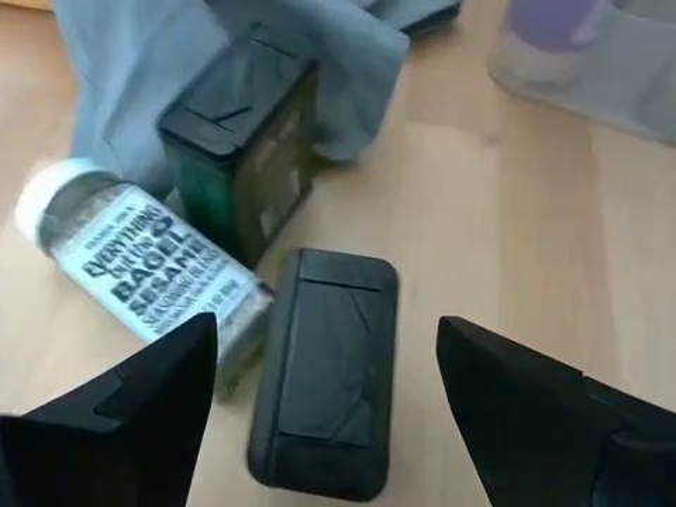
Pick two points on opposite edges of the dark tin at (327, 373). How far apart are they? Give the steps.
True size ≈ 3.0 cm
Edge pixels: (266, 364), (392, 384)
Size in the image = √((392 - 266)² + (384 - 364)²) = 128 px
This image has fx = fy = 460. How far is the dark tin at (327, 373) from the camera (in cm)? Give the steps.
Depth = focal length × true size / size in the image = 460 × 3.0 / 128 = 10.8 cm
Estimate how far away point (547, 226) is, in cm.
21.2
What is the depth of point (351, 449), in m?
0.10
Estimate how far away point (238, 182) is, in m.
0.15
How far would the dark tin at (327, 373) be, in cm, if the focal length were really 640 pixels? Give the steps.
Depth = focal length × true size / size in the image = 640 × 3.0 / 128 = 15.0 cm
